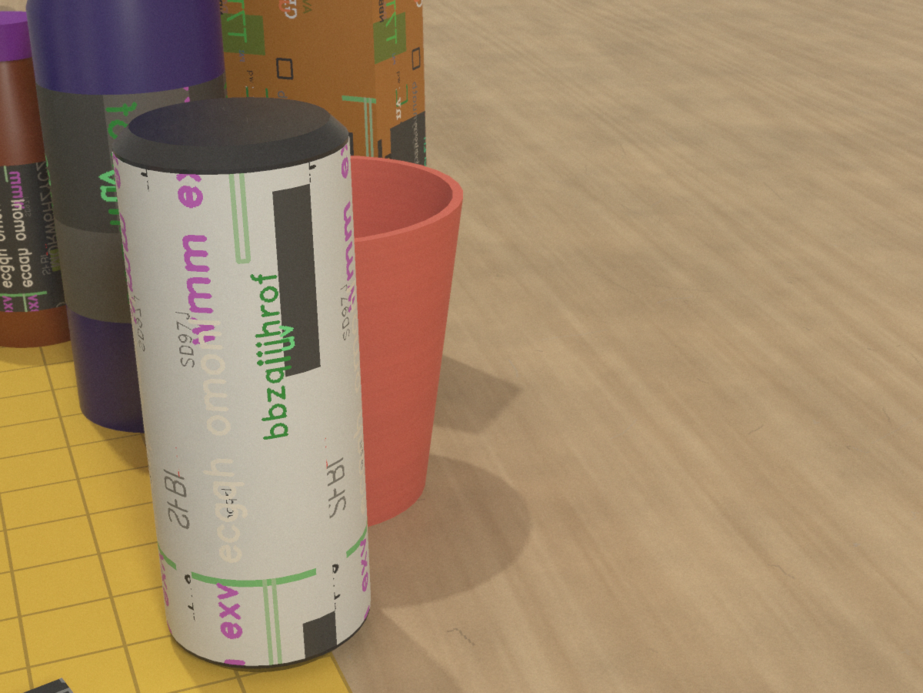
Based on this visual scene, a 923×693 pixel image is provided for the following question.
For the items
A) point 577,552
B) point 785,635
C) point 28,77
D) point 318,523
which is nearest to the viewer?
point 318,523

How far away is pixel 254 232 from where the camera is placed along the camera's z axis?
11.69 inches

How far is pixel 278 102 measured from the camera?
329mm

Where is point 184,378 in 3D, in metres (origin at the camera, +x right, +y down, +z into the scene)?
(-0.062, 0.007, 0.312)

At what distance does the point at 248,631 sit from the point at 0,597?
0.085 meters

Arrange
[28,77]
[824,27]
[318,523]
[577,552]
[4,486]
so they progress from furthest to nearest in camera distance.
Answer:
[824,27]
[28,77]
[4,486]
[577,552]
[318,523]

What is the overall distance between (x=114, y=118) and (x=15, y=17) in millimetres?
116

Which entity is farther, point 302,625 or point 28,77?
point 28,77

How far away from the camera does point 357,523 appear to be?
0.344m

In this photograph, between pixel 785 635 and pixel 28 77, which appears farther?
pixel 28 77

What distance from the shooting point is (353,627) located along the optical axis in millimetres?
351

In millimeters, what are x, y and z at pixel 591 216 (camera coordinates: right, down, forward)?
(64, -63, 678)

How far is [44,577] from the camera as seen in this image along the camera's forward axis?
387mm

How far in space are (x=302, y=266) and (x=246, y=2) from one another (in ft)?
0.627

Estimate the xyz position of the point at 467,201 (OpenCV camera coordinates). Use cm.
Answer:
(0.3, -7.3, 70.4)

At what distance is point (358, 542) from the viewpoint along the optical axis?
13.63 inches

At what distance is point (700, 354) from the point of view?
52.3 centimetres

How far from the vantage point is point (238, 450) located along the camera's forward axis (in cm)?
31.6

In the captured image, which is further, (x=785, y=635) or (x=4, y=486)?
(x=4, y=486)

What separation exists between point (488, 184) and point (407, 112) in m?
0.252

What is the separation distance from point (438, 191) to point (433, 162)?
1.186ft

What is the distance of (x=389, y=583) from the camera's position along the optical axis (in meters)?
0.382

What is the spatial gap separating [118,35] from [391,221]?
9.9 centimetres
